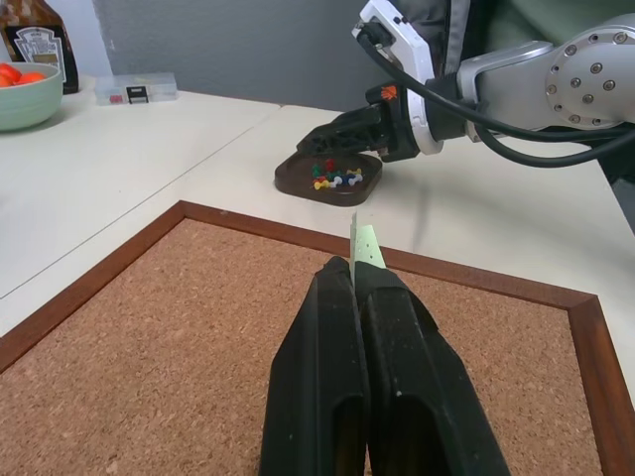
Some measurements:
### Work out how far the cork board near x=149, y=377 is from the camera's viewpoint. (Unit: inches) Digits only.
7.5

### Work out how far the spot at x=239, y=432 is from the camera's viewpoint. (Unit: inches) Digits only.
6.7

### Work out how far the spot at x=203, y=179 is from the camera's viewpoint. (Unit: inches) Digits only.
15.4

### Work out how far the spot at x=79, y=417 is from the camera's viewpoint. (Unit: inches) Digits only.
6.8

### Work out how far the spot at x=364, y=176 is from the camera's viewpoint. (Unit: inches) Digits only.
14.7

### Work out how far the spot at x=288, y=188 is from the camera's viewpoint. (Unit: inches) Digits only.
14.4

